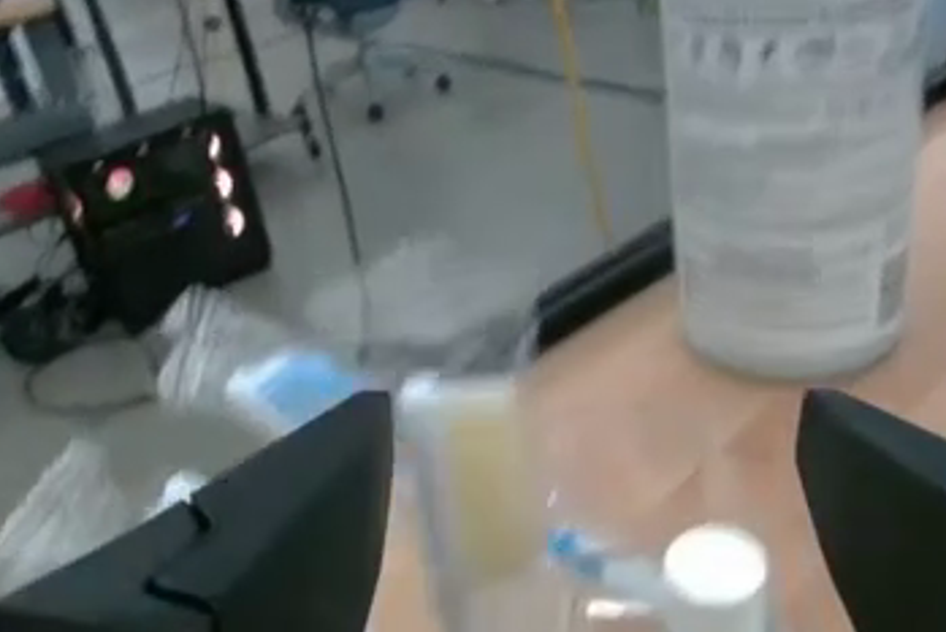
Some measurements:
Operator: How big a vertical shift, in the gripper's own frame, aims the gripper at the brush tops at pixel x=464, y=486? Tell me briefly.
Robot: 3.7 cm down in the wrist view.
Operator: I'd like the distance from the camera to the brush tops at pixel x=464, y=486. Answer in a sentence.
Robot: The brush tops at pixel x=464, y=486 sit about 16.0 cm away.
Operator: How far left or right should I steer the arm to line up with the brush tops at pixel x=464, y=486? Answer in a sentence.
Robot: My estimate is 1.9 cm left.
